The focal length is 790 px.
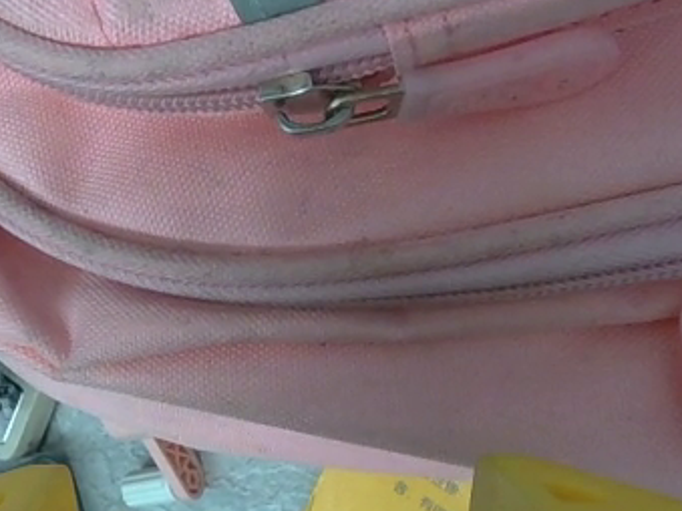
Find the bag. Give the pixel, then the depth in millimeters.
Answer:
(423,200), 110 millimeters

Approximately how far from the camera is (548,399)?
0.391 ft

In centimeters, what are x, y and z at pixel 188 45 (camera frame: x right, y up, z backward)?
(-1.8, 2.5, -9.2)

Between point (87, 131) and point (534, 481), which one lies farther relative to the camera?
point (87, 131)

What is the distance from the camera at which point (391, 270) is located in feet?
0.372

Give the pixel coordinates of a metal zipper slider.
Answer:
[326, 99]

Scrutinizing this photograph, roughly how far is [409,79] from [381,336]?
4.1 centimetres

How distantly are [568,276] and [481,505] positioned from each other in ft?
0.120

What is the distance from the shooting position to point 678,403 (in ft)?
0.390

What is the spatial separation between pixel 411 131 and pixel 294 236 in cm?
2.2

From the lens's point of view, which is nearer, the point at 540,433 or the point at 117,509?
the point at 540,433

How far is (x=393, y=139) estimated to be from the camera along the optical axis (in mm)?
108

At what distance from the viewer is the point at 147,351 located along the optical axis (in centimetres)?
11.9

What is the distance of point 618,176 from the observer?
0.107 metres

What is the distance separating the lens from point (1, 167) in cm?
11.2

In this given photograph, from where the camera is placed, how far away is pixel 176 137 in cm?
11.0

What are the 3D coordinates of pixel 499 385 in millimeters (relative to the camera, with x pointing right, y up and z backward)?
(23, -19, -120)

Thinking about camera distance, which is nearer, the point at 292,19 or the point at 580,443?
the point at 292,19

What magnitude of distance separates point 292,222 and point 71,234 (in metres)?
0.033
